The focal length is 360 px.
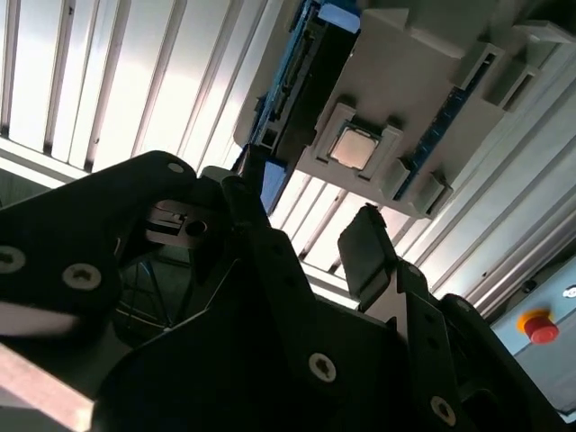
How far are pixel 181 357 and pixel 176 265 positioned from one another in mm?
1440

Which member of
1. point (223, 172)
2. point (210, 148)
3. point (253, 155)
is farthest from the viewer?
point (210, 148)

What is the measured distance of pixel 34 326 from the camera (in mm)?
56

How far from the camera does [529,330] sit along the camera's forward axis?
0.373m

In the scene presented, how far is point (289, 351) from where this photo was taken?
2.50 inches

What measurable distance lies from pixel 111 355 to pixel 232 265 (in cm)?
3.6

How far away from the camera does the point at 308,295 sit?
7.9 centimetres

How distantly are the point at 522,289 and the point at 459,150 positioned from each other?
0.619 ft

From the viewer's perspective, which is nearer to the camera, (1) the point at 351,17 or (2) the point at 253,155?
(1) the point at 351,17

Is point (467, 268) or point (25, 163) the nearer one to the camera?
point (25, 163)

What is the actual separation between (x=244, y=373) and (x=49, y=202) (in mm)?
52

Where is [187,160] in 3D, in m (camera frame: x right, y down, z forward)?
(-0.096, -0.052, 0.347)

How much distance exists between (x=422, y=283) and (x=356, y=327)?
0.040 m

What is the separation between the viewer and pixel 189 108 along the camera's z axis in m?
0.321

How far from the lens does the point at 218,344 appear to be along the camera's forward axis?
0.222ft

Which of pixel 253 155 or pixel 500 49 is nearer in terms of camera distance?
pixel 253 155

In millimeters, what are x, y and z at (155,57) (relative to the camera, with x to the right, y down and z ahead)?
(-110, -133, 299)

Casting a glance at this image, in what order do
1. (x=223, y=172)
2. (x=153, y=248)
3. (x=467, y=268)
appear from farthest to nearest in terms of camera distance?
1. (x=467, y=268)
2. (x=223, y=172)
3. (x=153, y=248)

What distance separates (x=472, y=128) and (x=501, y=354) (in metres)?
0.265

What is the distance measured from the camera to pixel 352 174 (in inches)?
13.12

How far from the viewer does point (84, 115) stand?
32.7 cm

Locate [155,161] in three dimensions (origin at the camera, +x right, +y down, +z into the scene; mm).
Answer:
(-37, -15, 101)

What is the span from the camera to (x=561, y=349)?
41.3cm
